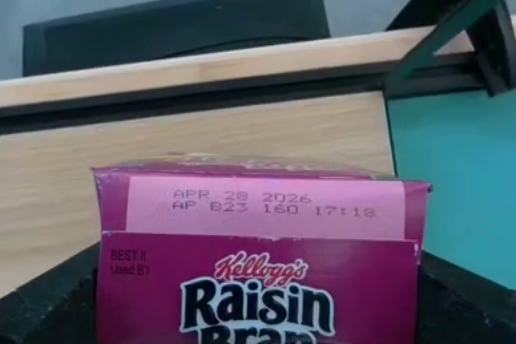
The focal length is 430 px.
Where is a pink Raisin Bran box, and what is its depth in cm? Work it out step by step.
Position in the image: (261, 250)
Opposite edges: (101, 248), (416, 271)
Span in pixels = √((416 - 101)² + (271 - 248)²) = 316 px
Physical span ≈ 6.4 cm
Depth = focal length × physical span / span in pixels = 430 × 6.4 / 316 = 8.7 cm
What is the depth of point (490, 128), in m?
0.261
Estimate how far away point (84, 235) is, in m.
0.231
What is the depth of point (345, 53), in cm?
25.4
